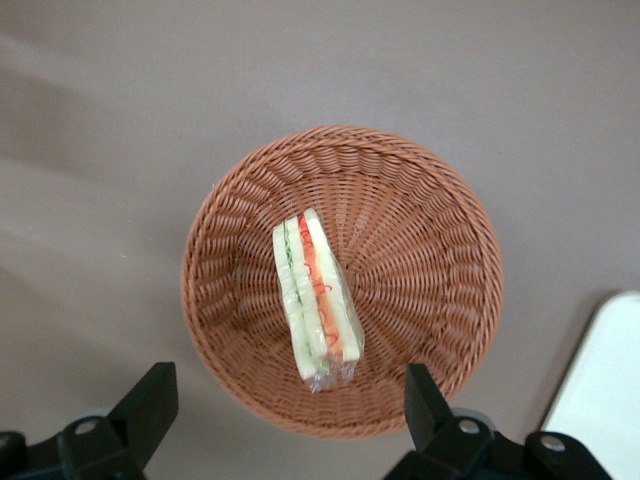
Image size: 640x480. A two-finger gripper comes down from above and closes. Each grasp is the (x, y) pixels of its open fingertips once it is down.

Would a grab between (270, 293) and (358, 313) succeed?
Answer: No

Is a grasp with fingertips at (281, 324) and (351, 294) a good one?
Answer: Yes

